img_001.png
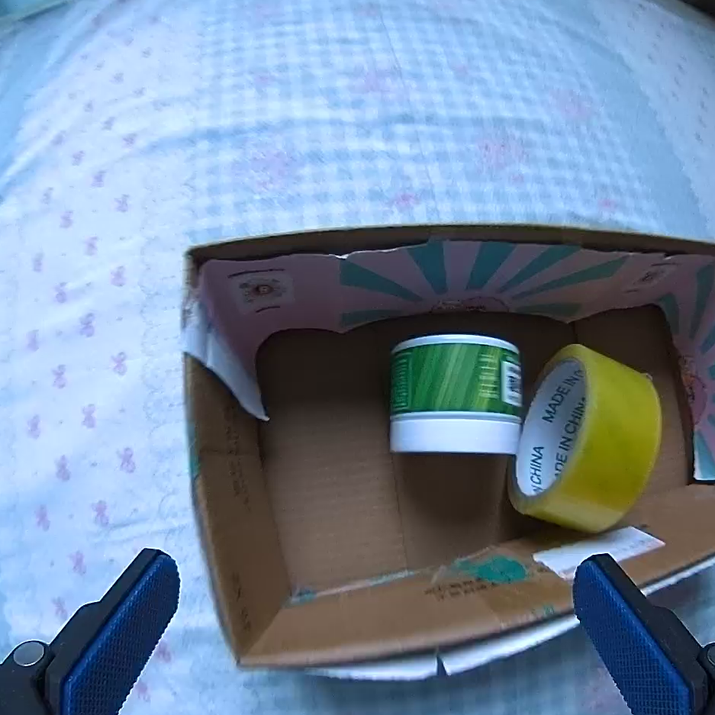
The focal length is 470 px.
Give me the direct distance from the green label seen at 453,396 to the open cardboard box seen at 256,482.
105 mm
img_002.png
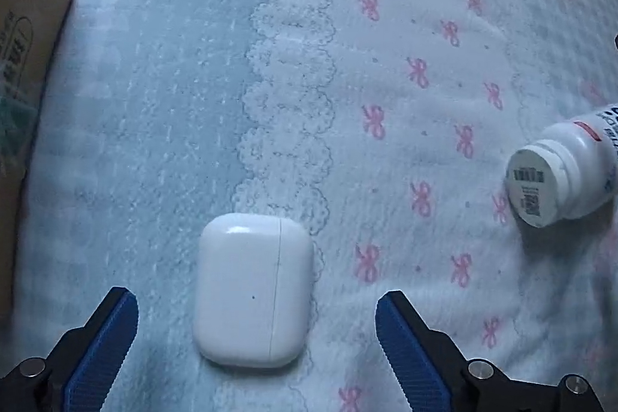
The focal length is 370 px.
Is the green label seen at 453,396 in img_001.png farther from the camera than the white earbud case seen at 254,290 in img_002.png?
yep
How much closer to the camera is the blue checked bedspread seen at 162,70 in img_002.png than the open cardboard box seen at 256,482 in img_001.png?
85 mm
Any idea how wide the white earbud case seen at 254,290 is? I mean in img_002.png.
41 mm
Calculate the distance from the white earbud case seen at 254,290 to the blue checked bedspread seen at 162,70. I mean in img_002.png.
95 mm
